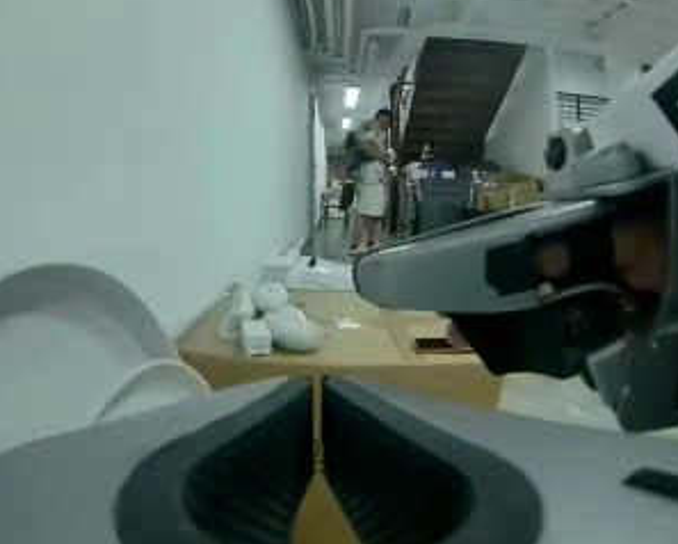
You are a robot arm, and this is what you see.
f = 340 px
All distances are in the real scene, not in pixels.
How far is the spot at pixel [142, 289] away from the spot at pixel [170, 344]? 37.5 cm.
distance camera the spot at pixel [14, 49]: 26.8 cm.
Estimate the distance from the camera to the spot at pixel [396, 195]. 484.7 cm.
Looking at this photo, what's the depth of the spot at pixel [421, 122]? 441.4 cm.
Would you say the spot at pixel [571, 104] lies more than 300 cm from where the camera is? Yes.
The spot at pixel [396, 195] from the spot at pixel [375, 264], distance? 490.5 cm.
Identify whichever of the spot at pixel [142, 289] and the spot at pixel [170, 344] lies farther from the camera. The spot at pixel [142, 289].
